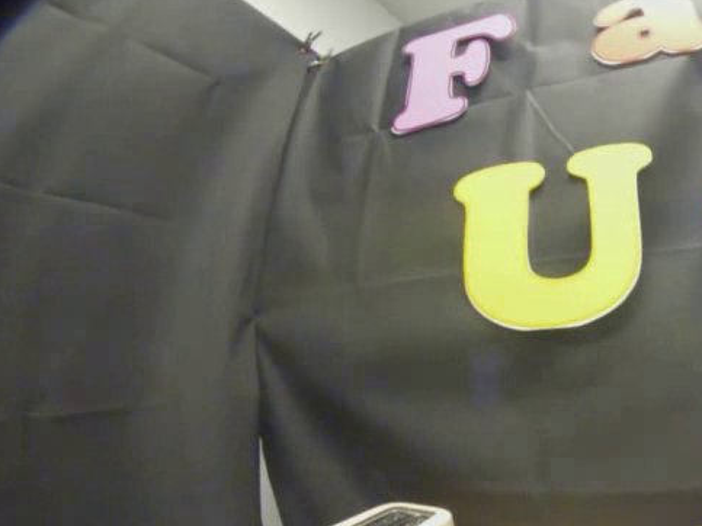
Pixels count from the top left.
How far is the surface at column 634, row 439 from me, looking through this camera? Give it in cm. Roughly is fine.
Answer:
It's 54cm away.
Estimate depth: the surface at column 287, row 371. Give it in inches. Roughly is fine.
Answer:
About 40in from the camera.
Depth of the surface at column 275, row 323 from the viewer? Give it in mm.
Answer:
I'd say 1073mm.
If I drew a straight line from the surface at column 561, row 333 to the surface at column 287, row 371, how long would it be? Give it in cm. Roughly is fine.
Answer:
Close to 62cm.
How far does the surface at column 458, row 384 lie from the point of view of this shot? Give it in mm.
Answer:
I'd estimate 750mm.
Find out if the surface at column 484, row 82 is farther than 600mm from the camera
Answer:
Yep.
